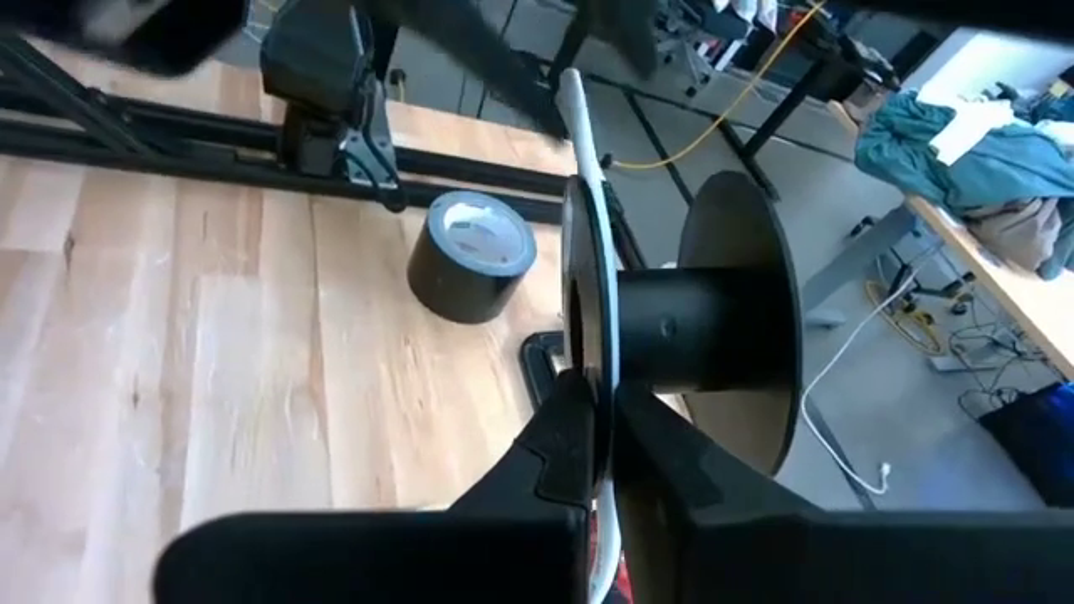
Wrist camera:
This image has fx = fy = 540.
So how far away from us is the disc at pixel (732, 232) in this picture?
approximately 13.3 centimeters
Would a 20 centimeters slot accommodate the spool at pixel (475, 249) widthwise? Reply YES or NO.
YES
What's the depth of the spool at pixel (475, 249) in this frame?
approximately 49.4 centimeters
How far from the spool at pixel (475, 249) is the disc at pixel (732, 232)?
approximately 37.8 centimeters
